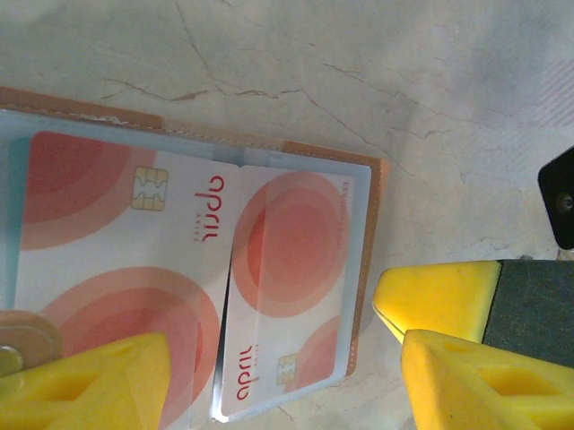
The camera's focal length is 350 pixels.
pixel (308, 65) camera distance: 5.3 in
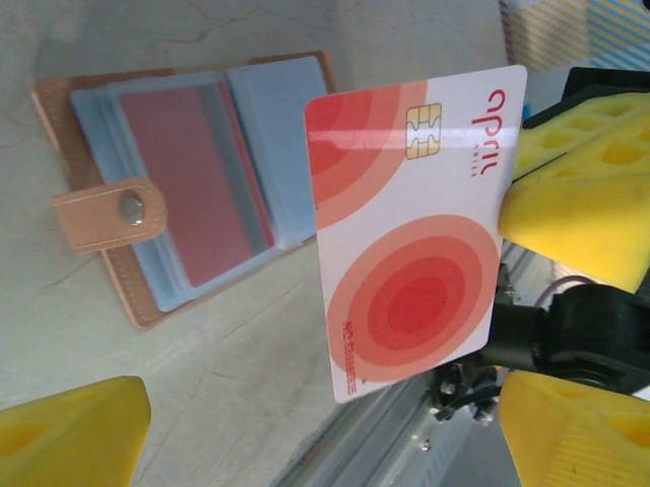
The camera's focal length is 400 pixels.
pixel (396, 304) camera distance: 4.2 in
